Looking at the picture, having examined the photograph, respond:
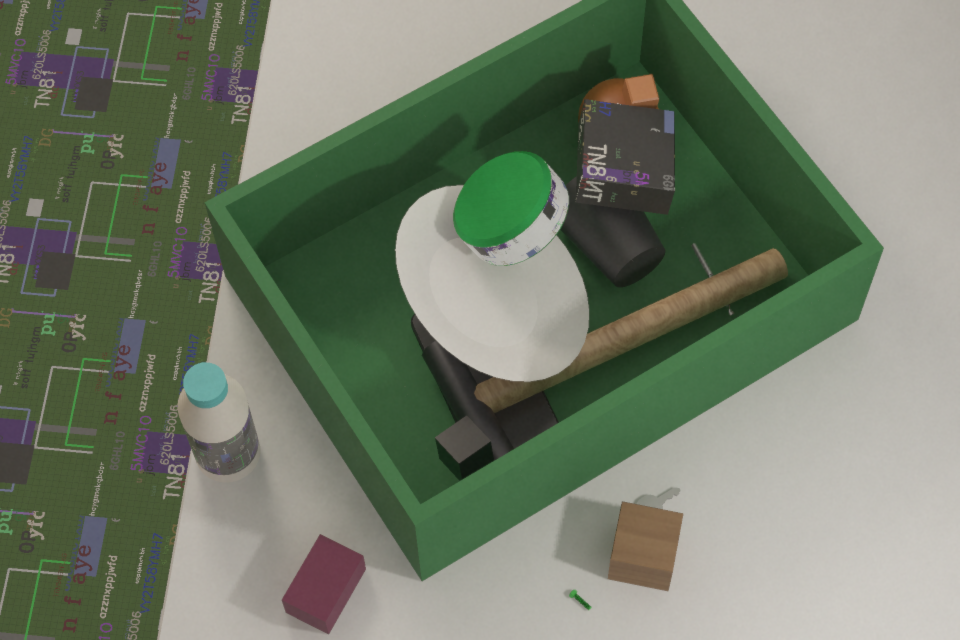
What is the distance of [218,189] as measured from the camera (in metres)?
2.637

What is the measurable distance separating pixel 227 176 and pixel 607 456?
1258 mm

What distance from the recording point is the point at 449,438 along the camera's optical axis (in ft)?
4.811

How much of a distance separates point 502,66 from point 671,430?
30.9 cm

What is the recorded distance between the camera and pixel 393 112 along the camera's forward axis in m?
1.526

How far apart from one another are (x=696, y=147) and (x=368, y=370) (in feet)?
1.079

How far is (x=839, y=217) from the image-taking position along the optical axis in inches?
58.46

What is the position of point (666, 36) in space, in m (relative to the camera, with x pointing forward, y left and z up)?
(1.603, -0.148, 0.225)

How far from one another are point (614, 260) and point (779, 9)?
31.0 centimetres

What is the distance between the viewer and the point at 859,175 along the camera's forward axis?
1635 mm

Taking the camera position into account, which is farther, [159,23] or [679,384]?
[159,23]

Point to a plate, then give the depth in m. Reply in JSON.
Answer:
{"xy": [489, 300], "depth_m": 1.523}

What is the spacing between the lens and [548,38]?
1.563 m

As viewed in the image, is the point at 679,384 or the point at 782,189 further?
the point at 782,189

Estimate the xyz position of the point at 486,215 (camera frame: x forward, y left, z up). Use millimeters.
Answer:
(1496, -5, 77)

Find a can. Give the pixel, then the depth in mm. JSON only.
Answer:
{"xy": [511, 208], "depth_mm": 1485}

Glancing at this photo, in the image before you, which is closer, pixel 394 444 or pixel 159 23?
pixel 394 444

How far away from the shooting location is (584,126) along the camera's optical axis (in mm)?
1547

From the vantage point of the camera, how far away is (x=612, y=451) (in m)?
1.495
